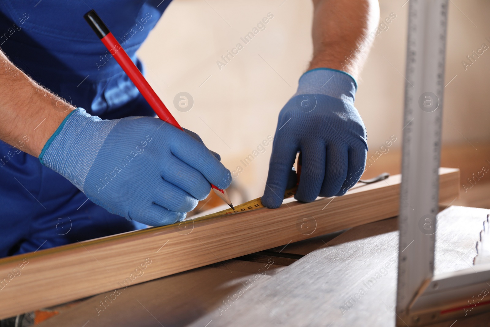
The true width of the red pencil located at (137,79) is 1.1cm.
The maximum extent of the red pencil located at (137,79) is roughly 24.3cm.
Measured across, the blue work glove located at (134,165) comes to 9.9cm.
The camera is separated from the blue work glove located at (134,165) by 44.7cm.
